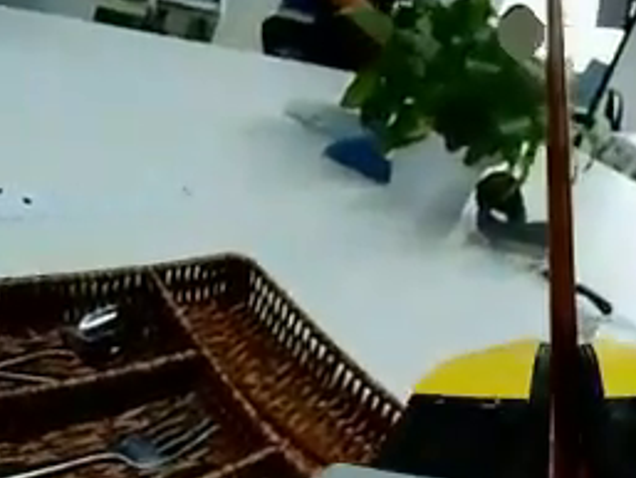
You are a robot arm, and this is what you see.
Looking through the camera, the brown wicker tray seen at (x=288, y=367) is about 42.1 cm away.
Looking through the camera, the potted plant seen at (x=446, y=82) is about 66.3 cm away.
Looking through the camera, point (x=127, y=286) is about 38.5 cm away.
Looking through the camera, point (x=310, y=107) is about 103.2 cm away.
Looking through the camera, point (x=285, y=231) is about 61.5 cm away.
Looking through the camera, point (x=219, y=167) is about 68.6 cm away.
